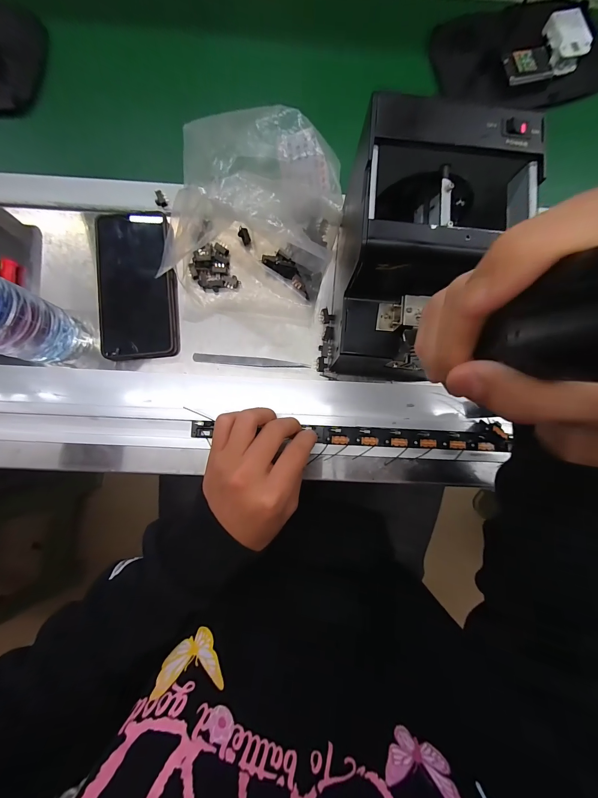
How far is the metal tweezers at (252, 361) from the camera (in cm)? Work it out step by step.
Edge pixels: (192, 356), (311, 366)
Real span parallel to the image plane ≈ 13.3 cm
Apparent span = √((311 - 192)² + (366 - 356)²) = 119 px
Focal length ≈ 300 px
Depth = focal length · real span / apparent span = 300 · 13.3 / 119 = 33.5 cm
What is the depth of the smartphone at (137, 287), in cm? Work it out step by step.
Edge pixels: (134, 213), (140, 359)
Real span parallel to the image plane ≈ 16.3 cm
Apparent span = √((140 - 134)² + (359 - 213)²) = 146 px
Depth = focal length · real span / apparent span = 300 · 16.3 / 146 = 33.5 cm
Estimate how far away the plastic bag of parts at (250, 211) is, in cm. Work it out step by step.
Edge pixels: (256, 107), (254, 313)
Real span parallel to the image plane ≈ 21.2 cm
Apparent span = √((256 - 254)² + (313 - 107)²) = 206 px
Depth = focal length · real span / apparent span = 300 · 21.2 / 206 = 30.9 cm
